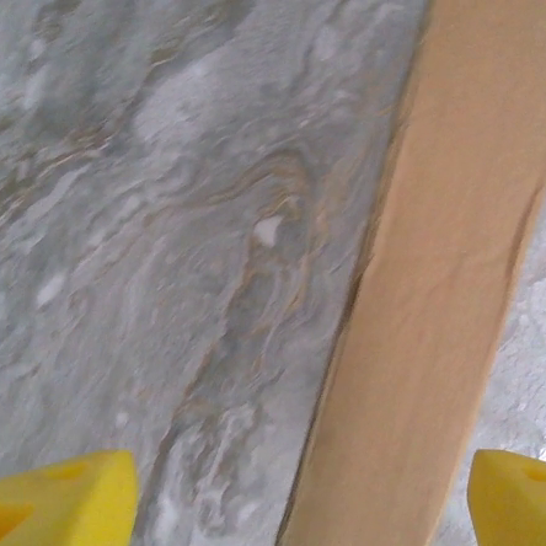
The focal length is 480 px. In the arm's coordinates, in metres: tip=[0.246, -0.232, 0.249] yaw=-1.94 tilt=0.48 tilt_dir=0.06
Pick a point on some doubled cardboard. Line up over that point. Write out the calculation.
Doubled cardboard: pixel (498, 67)
Going straight down, the gripper lands at: (348, 396)
Gap right in the image ≈ 0.049 m
Gap up in the image ≈ 0.110 m
Image right, in the arm's axes = (cos(yaw), sin(yaw)) = (cos(-1.94), sin(-1.94)) = (-0.361, -0.933)
Image up, in the arm's axes = (-sin(yaw), cos(yaw)) = (0.933, -0.361)
Move = gap right × image right + gap up × image up = 0.049 × (-0.361, -0.933) + 0.110 × (0.933, -0.361) = (0.085, -0.085) m
Target = tip + move = (0.246, -0.232) + (0.085, -0.085) = (0.331, -0.317) m
Length of the move = √(0.085² + (-0.085)²) = 0.120 m
Lined up before the move (within 0.02 m)? 0.120 ≥ 0.02, so no
